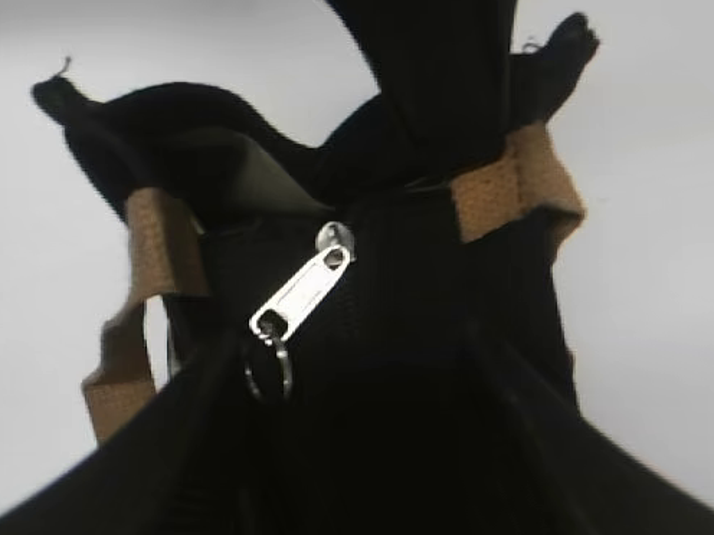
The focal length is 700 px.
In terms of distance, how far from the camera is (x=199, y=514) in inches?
3.45

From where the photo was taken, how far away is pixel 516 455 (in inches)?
3.51

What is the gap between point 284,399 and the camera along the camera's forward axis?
0.15 metres

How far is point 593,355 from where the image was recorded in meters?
0.37

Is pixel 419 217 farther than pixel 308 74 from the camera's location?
No

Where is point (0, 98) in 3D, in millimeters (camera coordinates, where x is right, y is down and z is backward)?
(-192, -91, -382)

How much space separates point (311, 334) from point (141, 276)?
3.8 cm

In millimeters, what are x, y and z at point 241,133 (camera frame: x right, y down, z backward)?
(-27, -32, -166)

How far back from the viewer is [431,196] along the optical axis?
0.550 feet

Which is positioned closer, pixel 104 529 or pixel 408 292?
pixel 104 529

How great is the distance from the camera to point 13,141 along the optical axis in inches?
14.80

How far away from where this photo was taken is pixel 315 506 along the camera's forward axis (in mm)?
151

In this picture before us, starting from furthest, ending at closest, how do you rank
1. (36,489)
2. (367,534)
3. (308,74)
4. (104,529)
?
1. (308,74)
2. (36,489)
3. (367,534)
4. (104,529)

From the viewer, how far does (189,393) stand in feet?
0.31

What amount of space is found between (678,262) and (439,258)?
0.907 ft

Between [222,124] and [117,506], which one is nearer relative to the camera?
[117,506]

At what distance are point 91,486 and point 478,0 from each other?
10.8 cm

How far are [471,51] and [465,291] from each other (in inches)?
2.08

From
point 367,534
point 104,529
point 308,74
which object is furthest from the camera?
point 308,74

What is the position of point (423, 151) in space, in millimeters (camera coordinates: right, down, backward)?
(16, -27, -163)

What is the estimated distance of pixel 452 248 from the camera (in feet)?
0.54

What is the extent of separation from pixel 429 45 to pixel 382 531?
10.0cm

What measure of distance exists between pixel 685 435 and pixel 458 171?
0.866 feet
